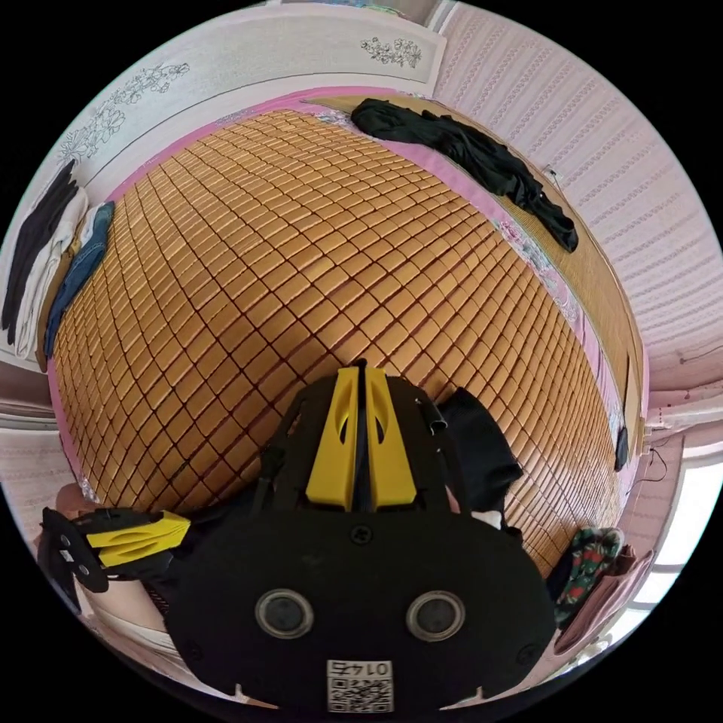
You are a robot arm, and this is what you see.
What's the spatial distance between the surface at 313,521 and the surface at 321,520? Reply in plain English.
The estimated distance from the surface at 321,520 to the surface at 313,521 is 2 mm.
Give me the depth of the surface at 321,520. Reply in plain English.
From where the picture was taken, the surface at 321,520 is about 47 mm away.
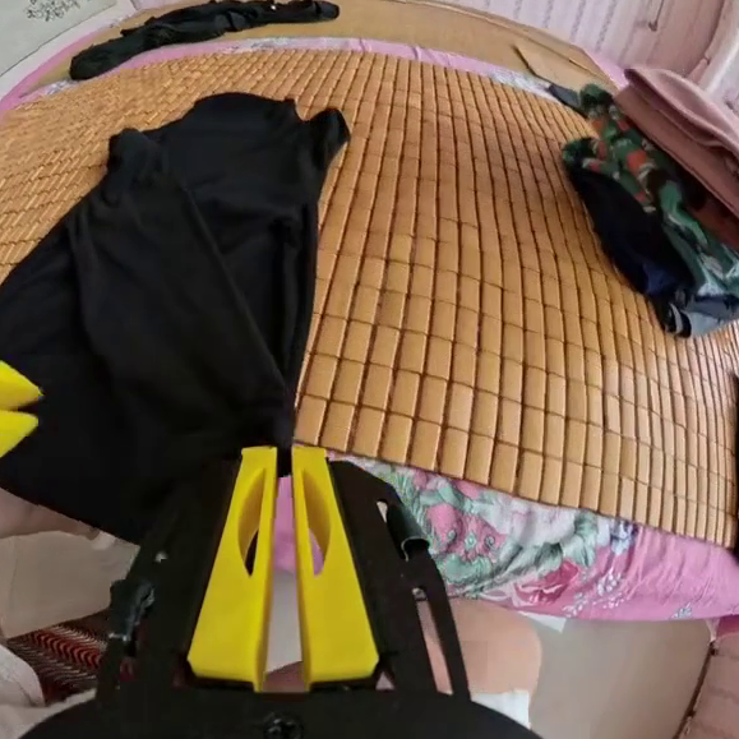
What's the spatial distance between the surface at 363,373 and the surface at 303,292? Reply in plain English.
The estimated distance from the surface at 303,292 to the surface at 363,373 is 85 mm.
Give me the depth of the surface at 303,292. Reply in plain English.
From where the picture was taken, the surface at 303,292 is about 300 mm away.
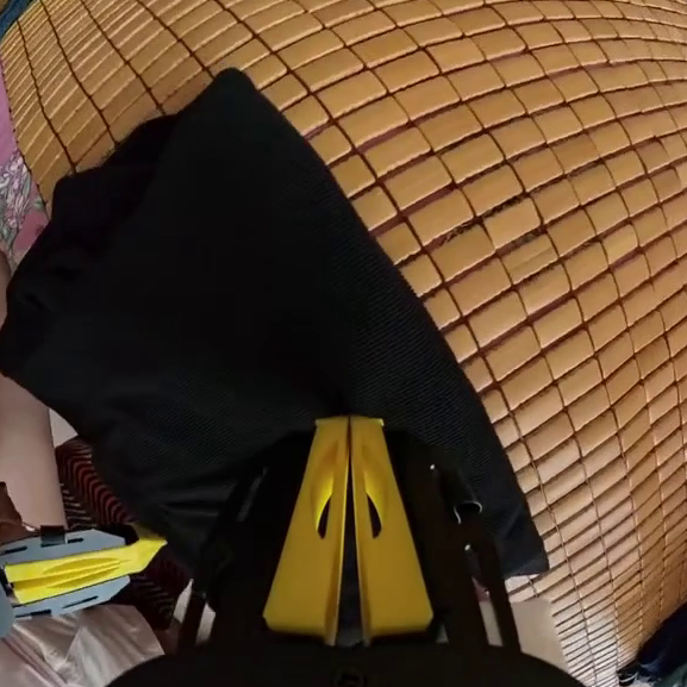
What's the spatial distance between the surface at 394,670 and the surface at 441,242? Reply in plain English.
The estimated distance from the surface at 441,242 to the surface at 394,670 is 200 mm.
Give me the depth of the surface at 158,160. Reply in plain English.
From where the picture was taken, the surface at 158,160 is about 166 mm away.
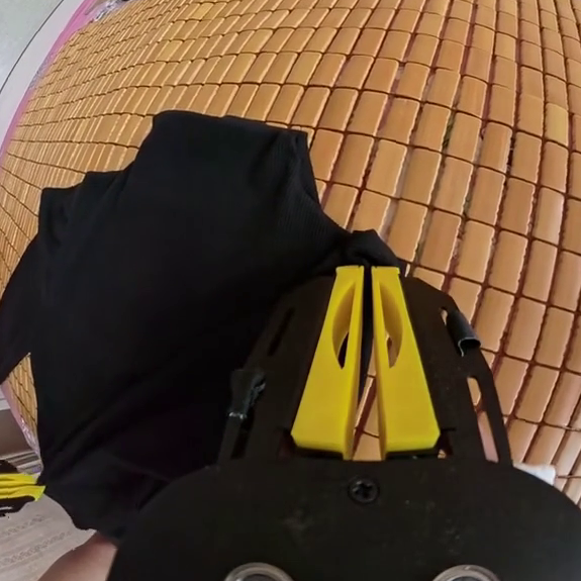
What's the spatial distance between the surface at 455,179 and the surface at 439,328? Reply in plain English.
The estimated distance from the surface at 439,328 to the surface at 455,179 is 120 mm.
Give me the depth of the surface at 570,419. Reply in plain English.
From where the picture was taken, the surface at 570,419 is about 111 mm away.
